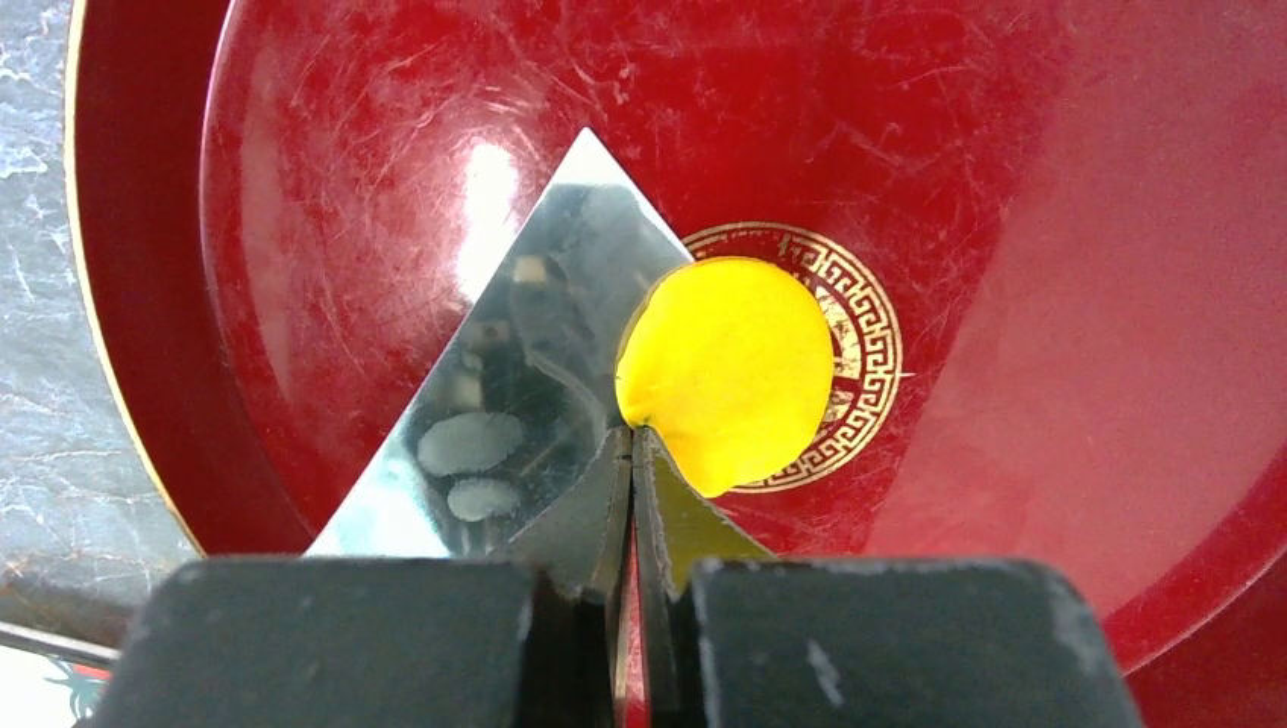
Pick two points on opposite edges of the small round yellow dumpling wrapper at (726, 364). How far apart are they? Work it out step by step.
Actual size ~ 5.2 cm
Edge pixels: (653, 293), (808, 444)
Size in pixels = sqrt((808 - 653)**2 + (444 - 293)**2) = 216 px
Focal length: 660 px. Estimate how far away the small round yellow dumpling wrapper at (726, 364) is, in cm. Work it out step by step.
Distance from the camera = focal length * actual size / size in pixels = 660 * 5.2 / 216 = 15.9 cm
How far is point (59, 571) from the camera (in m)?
0.223
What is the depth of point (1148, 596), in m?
0.170
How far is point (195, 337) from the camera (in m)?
0.168
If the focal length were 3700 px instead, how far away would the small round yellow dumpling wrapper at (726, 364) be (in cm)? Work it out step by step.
Distance from the camera = focal length * actual size / size in pixels = 3700 * 5.2 / 216 = 89.1 cm
